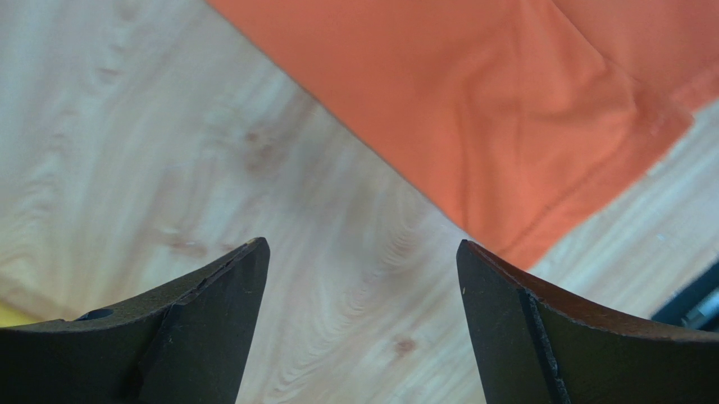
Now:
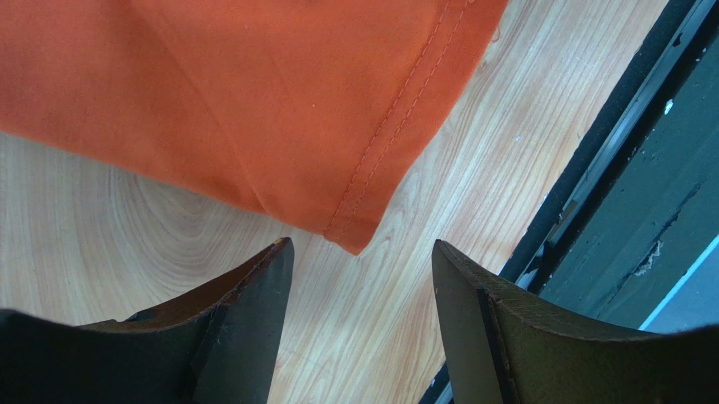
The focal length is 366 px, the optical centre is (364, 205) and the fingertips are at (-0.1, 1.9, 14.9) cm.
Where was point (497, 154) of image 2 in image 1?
[637, 244]
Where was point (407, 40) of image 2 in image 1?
[602, 146]
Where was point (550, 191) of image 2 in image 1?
[678, 293]
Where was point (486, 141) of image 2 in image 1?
[633, 231]
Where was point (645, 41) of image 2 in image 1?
out of view
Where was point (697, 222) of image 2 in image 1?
out of view
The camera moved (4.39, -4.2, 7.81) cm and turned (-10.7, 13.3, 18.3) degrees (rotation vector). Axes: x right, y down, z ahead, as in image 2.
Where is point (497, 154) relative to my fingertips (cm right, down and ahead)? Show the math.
Same point in image 1: (637, 244)
Lens distortion: small
Without the rotation = (637, 244) rotated by (10.7, -13.3, -18.3) degrees = (515, 110)
Disparity in y = 110 - 154 = -44 px
Pixels from centre = 110 - 205 = -95 px
Depth = (focal length * move down - pixels from centre * move ahead) / disparity = (366 * (-4.2) - (-95) * 7.81) / (-44) = (-1537.2 - (-741.95)) / (-44) = -795.25 / (-44) = 18.1 cm
Right of the camera = (x - centre x) * depth / focal length = (497 - 364) * 18.1 / 366 = 6.6 cm
Down from the camera = (y - centre y) * depth / focal length = (154 - 205) * 18.1 / 366 = -2.5 cm
From the fingertips = (right, down, depth) - fingertips = (6.6, -2.5, 18.1) - (-0.1, 1.9, 14.9) = (6.7, -4.4, 3.2) cm
Is that point where the fingertips would close? no
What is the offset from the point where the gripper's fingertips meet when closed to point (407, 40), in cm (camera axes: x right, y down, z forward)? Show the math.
Same point in image 1: (602, 146)
Lens distortion: small
Without the rotation = (602, 146) rotated by (10.7, -13.3, -18.3) degrees = (469, 27)
Disparity in x = 469 - 407 = 62 px
Pixels from centre = 469 - 364 = 105 px
Depth = (focal length * move right - pixels from centre * move ahead) / disparity = (366 * 4.39 - 105 * 7.81) / 62 = (1606.74 - 820.05) / 62 = 786.69 / 62 = 12.7 cm
Right of the camera = (x - centre x) * depth / focal length = (407 - 364) * 12.7 / 366 = 1.5 cm
Down from the camera = (y - centre y) * depth / focal length = (40 - 205) * 12.7 / 366 = -5.7 cm
From the fingertips = (right, down, depth) - fingertips = (1.5, -5.7, 12.7) - (-0.1, 1.9, 14.9) = (1.6, -7.6, -2.2) cm
Is that point where the fingertips would close? no
